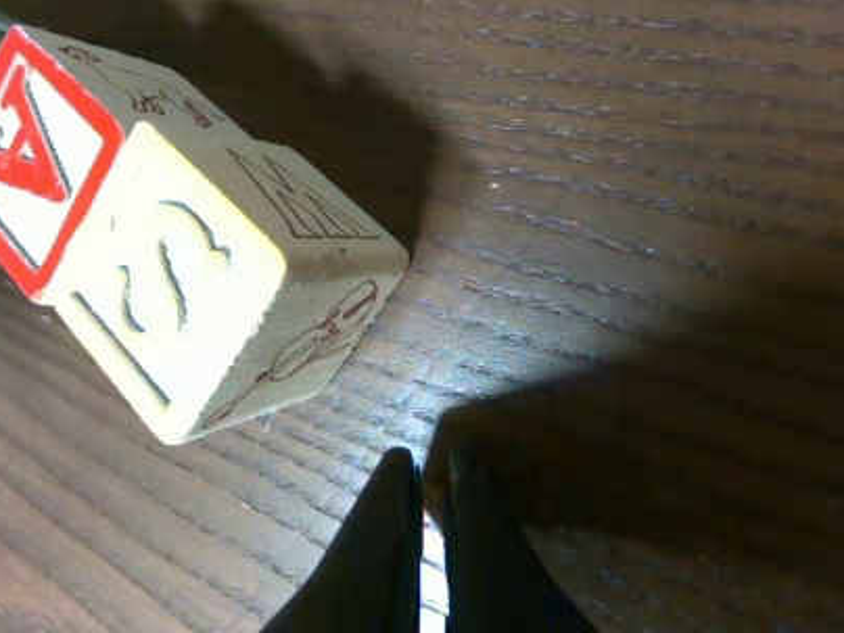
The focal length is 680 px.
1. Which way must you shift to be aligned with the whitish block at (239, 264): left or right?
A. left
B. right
A
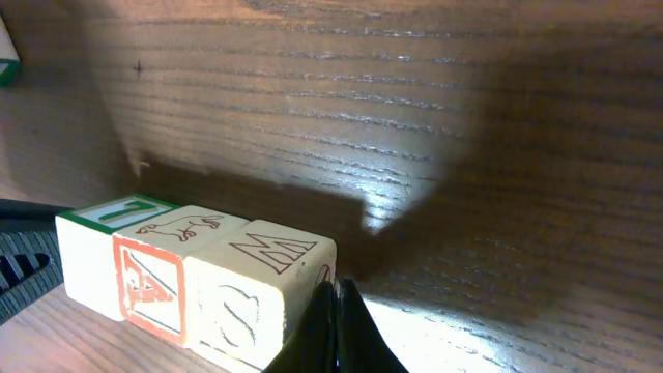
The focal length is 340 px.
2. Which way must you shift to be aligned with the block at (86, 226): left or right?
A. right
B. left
B
